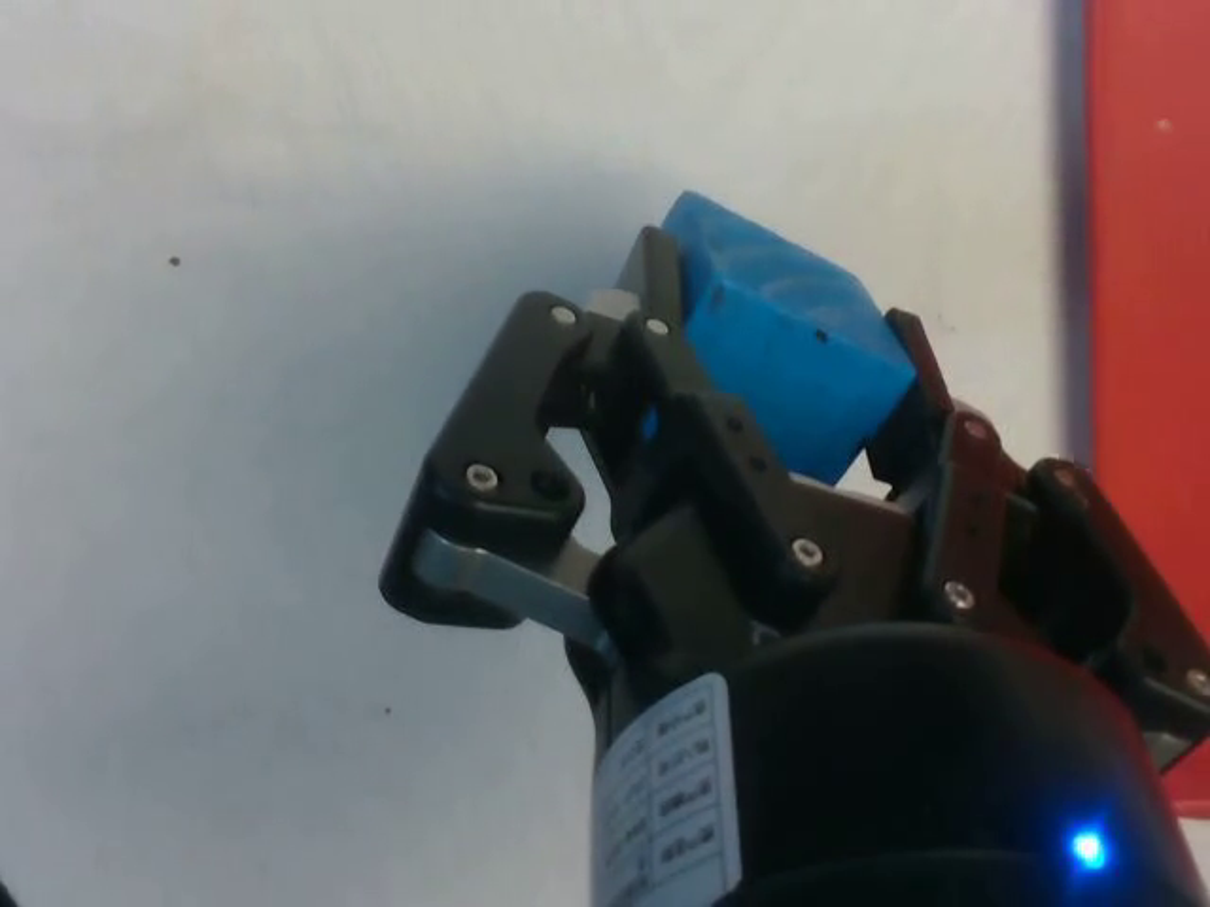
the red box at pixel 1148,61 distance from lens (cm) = 32.0
